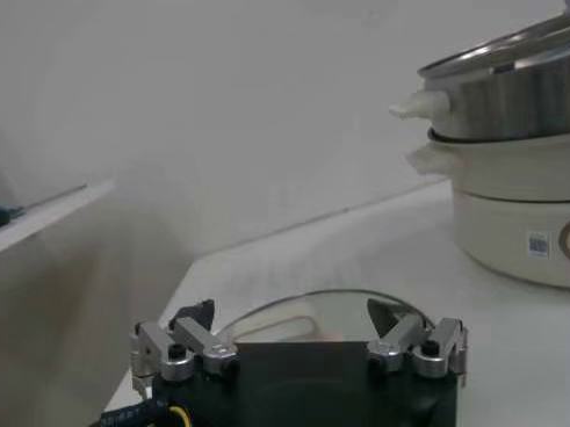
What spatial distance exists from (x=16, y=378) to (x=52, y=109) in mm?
668

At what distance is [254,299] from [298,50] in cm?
43.6

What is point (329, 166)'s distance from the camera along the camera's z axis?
0.736 m

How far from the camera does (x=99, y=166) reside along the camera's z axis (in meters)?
0.743

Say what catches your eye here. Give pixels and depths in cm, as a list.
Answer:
- steamer [547,86]: 28.6 cm

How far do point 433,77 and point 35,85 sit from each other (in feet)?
2.304

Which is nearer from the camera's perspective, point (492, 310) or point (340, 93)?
point (492, 310)

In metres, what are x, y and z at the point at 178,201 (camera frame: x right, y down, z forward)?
(-0.215, -0.024, 0.761)

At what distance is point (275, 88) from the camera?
0.695m

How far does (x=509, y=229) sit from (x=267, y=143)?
462 millimetres

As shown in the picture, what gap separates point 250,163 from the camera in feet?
2.415

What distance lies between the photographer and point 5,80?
2.290 ft

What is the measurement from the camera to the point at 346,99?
69.8 cm

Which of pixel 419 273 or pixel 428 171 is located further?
pixel 419 273

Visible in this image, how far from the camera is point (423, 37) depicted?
2.183 feet

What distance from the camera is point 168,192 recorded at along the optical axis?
0.756 metres

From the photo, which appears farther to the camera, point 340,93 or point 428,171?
point 340,93

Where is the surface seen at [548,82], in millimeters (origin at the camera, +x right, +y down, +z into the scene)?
(190, -94, 285)
